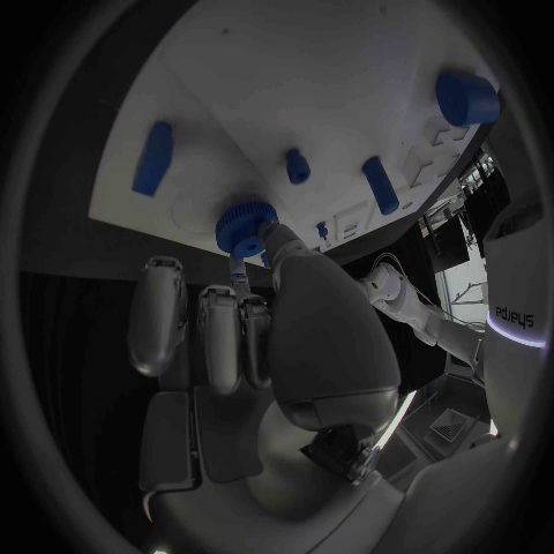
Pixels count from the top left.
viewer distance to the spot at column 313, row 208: 0.150 m
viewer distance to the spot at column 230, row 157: 0.088 m
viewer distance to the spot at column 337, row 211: 0.198 m
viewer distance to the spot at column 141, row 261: 0.160 m
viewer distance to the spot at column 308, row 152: 0.084 m
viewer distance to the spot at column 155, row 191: 0.058 m
